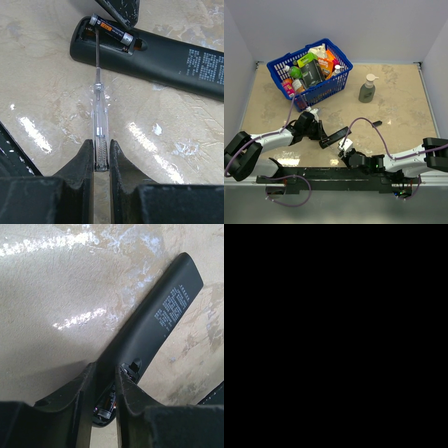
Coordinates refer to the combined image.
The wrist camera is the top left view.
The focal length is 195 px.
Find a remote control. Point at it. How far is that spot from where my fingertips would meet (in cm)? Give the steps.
Where the fingertips would meet: pixel (102, 145), depth ≈ 14.9 cm
Remote control: pixel (179, 60), depth ≈ 17.9 cm
Ahead = object depth − fingertip depth = 17.9 − 14.9 = 3.0 cm
Right of the fingertips ≈ 7.1 cm
Down from the fingertips ≈ -7.5 cm
Distance = √(ahead² + right² + down²) = √(3.0² + 7.1² + (-7.5)²) = 10.8 cm
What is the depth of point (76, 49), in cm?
18.5
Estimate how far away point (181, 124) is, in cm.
18.3
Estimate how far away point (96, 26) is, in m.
0.18
